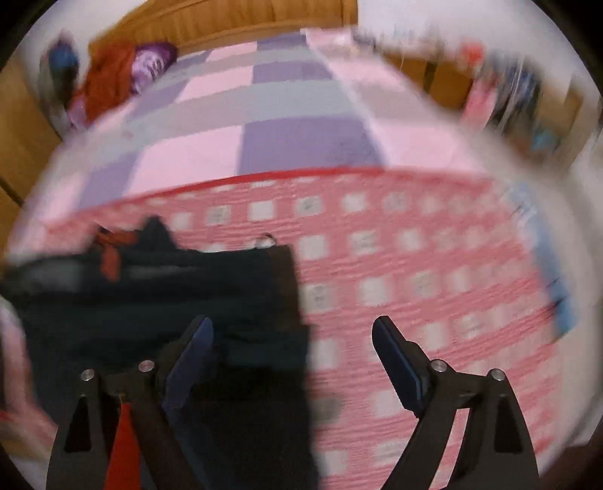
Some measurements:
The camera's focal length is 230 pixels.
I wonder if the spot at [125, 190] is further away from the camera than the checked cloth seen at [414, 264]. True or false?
True.
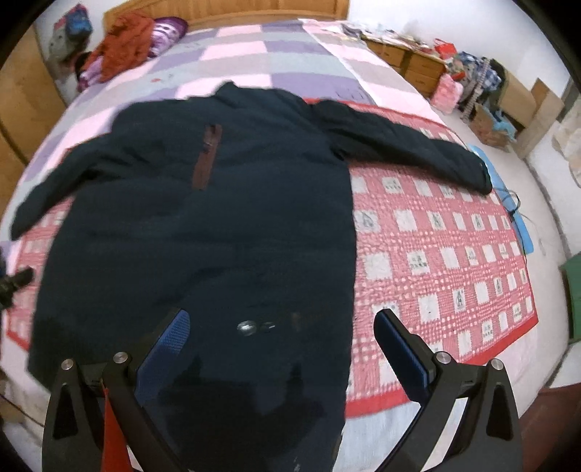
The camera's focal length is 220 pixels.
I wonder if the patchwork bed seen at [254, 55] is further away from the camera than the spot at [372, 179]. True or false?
True.
